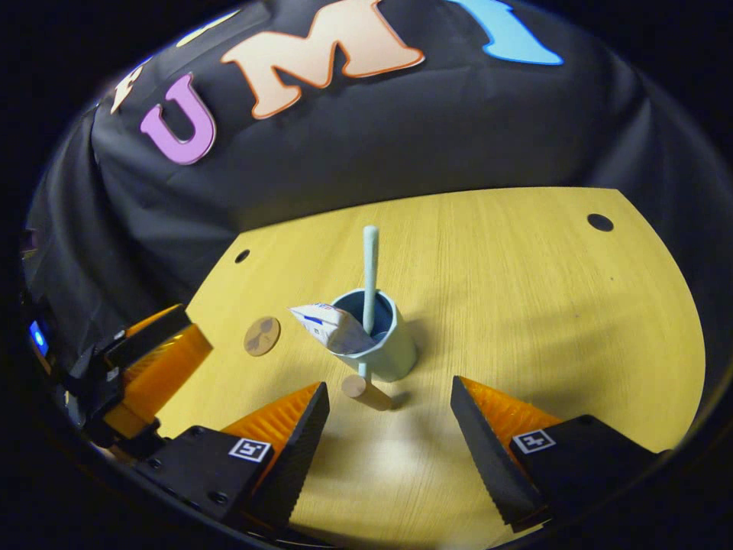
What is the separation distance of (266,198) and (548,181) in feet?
2.276

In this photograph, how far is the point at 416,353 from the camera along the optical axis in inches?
10.61

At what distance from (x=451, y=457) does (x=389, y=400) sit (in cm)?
9.8

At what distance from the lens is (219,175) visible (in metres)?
0.527

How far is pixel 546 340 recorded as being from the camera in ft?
0.696

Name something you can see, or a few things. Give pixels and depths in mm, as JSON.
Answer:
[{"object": "short wooden cylinder", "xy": [365, 391], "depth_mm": 167}, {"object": "round wooden coaster", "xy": [262, 336], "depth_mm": 384}]

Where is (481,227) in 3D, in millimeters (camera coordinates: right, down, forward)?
(197, -95, 383)

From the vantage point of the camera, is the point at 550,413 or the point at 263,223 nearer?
the point at 550,413

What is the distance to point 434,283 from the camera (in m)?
0.336

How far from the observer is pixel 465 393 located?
0.118 meters

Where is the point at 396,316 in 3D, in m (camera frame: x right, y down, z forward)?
(0.025, 0.040, 0.205)

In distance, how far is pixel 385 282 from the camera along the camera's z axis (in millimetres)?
375

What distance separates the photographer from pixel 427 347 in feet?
0.884

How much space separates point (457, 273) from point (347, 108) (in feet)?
1.326

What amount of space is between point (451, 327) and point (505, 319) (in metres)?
0.068

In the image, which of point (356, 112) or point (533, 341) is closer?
point (533, 341)

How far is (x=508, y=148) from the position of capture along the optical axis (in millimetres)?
363

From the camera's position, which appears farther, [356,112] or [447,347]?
[356,112]
